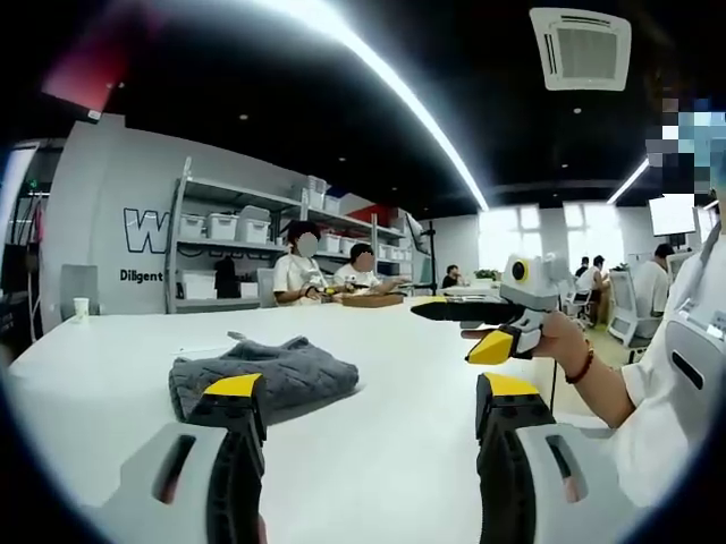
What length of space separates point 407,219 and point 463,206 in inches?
159.40

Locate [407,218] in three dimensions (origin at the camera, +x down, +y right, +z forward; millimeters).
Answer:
(-495, 378, 2163)

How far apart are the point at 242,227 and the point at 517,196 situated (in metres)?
5.612

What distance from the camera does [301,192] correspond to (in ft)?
9.767

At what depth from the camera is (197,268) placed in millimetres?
2253

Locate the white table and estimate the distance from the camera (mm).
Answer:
(374, 442), 198 mm

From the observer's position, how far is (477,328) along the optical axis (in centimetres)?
30.6

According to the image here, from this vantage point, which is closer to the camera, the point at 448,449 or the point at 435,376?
the point at 448,449

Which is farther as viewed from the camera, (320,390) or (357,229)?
(357,229)

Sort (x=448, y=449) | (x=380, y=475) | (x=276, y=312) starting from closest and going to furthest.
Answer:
1. (x=380, y=475)
2. (x=448, y=449)
3. (x=276, y=312)

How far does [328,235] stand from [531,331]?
316.0 cm

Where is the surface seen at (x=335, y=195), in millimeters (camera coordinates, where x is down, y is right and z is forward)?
(-1376, -572, 4168)

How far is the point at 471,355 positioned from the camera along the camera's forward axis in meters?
0.188

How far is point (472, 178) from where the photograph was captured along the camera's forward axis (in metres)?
3.577

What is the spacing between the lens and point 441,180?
13.787 ft

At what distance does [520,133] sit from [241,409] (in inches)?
152.96

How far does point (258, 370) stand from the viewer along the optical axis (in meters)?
0.250

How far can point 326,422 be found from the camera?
235 mm

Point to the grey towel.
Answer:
(267,374)
